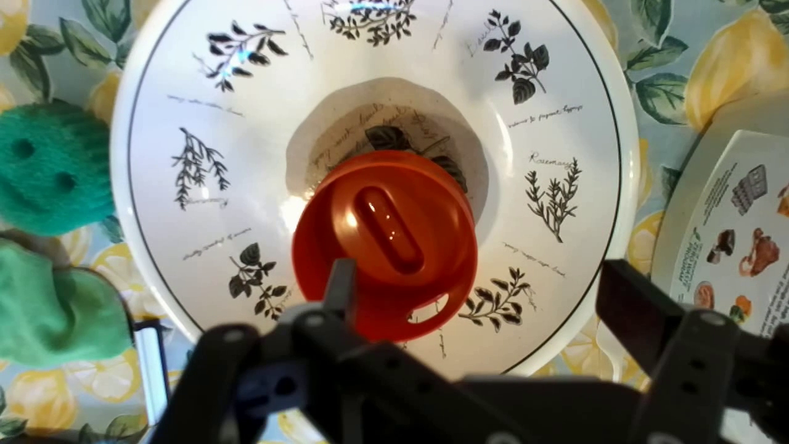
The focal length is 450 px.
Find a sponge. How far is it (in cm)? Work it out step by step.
Location: (56, 190)
Opposite edges: (50, 103), (58, 235)
Size in the image = sqrt((58 - 50)^2 + (235 - 103)^2) = 132 px
Physical size ≈ 9.6 cm
Distance = focal length * physical size / size in the image = 450 * 9.6 / 132 = 32.7 cm
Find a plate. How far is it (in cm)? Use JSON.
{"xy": [275, 87], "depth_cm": 32.1}
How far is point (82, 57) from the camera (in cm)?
33.8
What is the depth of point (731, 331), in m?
0.111
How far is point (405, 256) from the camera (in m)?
0.346
